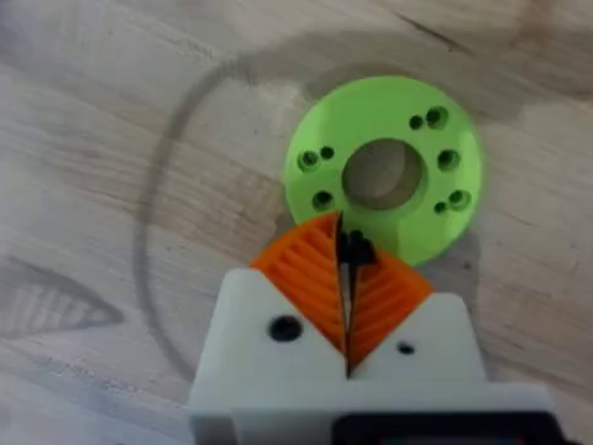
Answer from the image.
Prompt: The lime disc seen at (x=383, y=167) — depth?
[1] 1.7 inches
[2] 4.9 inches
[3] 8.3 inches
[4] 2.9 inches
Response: [3] 8.3 inches

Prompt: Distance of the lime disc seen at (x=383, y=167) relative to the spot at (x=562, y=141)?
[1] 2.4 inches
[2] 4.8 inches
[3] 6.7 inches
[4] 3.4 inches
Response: [4] 3.4 inches

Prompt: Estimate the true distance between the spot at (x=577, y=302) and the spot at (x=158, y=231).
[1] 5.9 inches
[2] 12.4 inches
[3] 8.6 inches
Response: [3] 8.6 inches

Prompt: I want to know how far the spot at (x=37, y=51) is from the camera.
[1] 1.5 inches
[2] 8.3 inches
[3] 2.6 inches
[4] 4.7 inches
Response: [2] 8.3 inches

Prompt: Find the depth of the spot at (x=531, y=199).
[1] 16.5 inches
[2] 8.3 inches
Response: [2] 8.3 inches

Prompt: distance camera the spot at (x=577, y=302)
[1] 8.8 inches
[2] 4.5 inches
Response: [1] 8.8 inches

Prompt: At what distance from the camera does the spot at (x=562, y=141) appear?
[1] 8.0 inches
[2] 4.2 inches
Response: [1] 8.0 inches

